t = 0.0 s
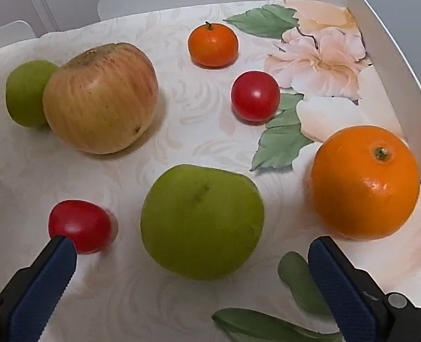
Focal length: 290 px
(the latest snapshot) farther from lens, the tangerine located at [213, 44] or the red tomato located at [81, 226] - the tangerine
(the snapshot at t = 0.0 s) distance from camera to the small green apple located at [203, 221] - 10.1cm
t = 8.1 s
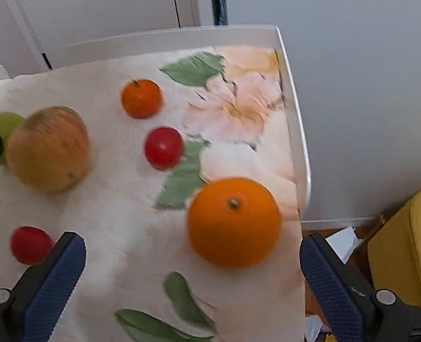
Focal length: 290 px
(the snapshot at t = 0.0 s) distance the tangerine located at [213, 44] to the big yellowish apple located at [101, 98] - 10.2cm
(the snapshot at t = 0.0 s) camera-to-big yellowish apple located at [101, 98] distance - 13.3cm
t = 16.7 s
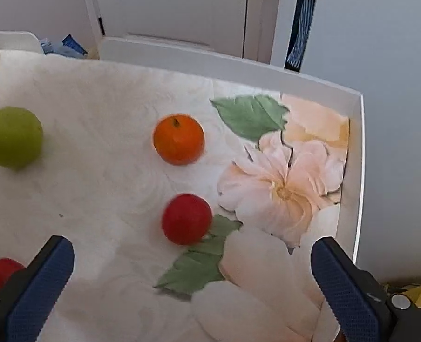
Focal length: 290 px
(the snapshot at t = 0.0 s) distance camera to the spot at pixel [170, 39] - 24.2cm
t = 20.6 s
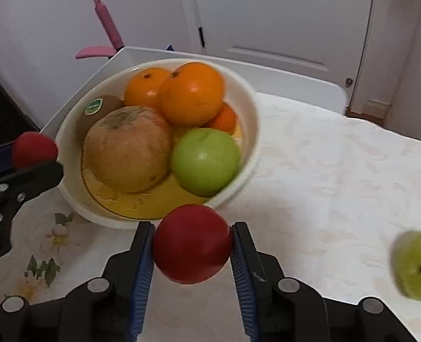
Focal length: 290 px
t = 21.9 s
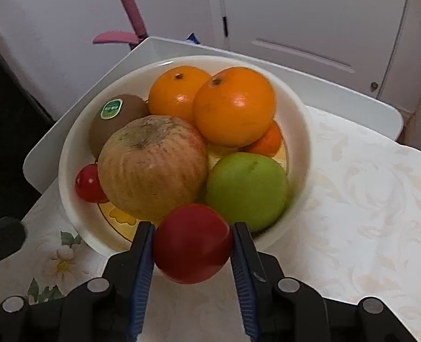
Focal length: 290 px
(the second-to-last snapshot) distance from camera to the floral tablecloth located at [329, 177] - 23.2cm
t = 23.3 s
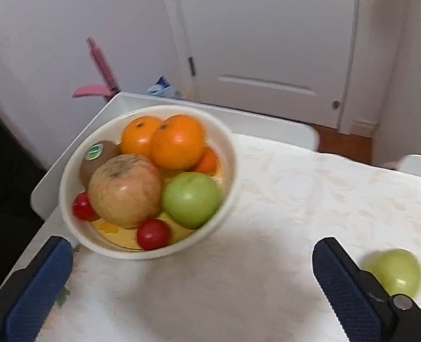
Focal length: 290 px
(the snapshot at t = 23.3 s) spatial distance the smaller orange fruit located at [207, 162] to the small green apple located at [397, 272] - 20.3cm
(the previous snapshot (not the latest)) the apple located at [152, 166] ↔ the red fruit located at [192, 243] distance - 6.2cm
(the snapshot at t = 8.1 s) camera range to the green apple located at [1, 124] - 21.3cm
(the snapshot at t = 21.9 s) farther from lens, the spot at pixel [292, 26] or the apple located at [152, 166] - the spot at pixel [292, 26]
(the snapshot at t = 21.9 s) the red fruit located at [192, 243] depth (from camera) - 10.6cm
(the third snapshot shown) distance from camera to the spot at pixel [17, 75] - 28.9cm
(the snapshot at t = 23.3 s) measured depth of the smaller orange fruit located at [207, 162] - 28.6cm
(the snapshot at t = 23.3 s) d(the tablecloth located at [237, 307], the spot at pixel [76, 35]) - 87.0cm
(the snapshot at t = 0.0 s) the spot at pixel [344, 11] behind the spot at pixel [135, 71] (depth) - 8.5cm
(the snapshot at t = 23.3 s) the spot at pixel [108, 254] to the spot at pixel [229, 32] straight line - 114.2cm
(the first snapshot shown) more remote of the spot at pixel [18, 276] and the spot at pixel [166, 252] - the spot at pixel [166, 252]
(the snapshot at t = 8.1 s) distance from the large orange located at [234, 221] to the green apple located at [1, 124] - 22.7cm
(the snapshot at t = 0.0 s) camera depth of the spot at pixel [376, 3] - 28.6cm
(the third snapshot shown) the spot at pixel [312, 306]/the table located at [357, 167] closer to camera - the spot at pixel [312, 306]
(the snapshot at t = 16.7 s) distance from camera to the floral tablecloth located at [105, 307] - 15.8cm
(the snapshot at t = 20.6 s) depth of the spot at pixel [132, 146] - 19.3cm
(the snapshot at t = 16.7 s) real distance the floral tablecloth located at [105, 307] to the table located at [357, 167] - 19.1cm
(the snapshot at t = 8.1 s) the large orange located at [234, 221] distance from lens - 15.1cm
